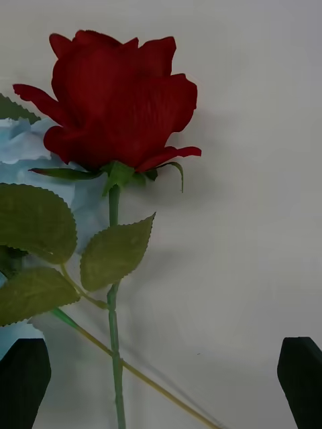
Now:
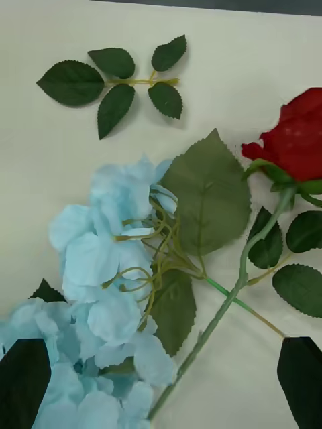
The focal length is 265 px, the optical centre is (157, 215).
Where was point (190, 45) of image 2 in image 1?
out of view
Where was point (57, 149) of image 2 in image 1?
out of view
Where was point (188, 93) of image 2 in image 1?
out of view
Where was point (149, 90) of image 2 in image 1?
out of view
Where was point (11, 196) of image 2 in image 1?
out of view
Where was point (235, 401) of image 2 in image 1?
[310, 278]
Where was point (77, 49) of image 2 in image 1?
out of view
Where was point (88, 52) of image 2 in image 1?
out of view
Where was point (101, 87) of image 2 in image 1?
out of view
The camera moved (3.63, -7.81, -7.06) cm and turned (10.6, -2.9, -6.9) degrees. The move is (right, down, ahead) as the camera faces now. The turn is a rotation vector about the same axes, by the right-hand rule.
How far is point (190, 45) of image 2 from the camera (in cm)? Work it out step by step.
Match in image 1: out of view, so can't triangulate
Depth by eye ~ 26.3 cm
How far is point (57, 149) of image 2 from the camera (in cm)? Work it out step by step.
Match in image 1: out of view, so can't triangulate
Depth by eye ~ 27.5 cm
